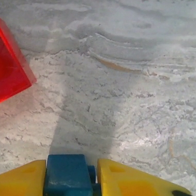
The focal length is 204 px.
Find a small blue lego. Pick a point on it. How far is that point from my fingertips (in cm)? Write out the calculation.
Where the fingertips would meet: at (71, 171), depth: about 9.3 cm
Small blue lego: at (67, 185), depth: about 7.7 cm
Ahead = object depth - fingertip depth = 7.7 - 9.3 = -1.6 cm
Right of the fingertips: about -0.2 cm
Down from the fingertips: about 0.0 cm
Distance = sqrt(ahead^2 + right^2 + down^2) = sqrt((-1.6)^2 + (-0.2)^2 + 0.0^2) = 1.6 cm
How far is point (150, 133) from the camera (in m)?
0.11
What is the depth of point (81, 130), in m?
0.10
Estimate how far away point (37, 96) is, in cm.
10.2
